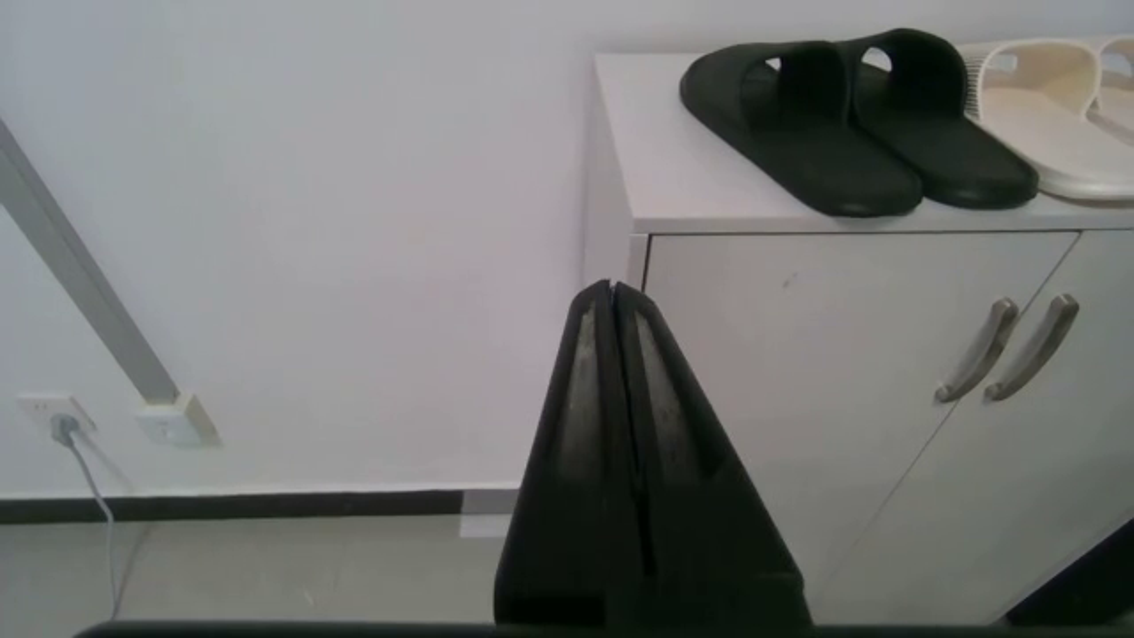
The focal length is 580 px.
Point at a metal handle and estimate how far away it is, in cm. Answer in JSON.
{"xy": [1053, 330], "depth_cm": 32.1}
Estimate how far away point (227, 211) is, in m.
0.521
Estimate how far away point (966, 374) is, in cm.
34.4
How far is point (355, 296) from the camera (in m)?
0.590
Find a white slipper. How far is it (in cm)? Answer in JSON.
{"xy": [1033, 77], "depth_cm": 35.9}
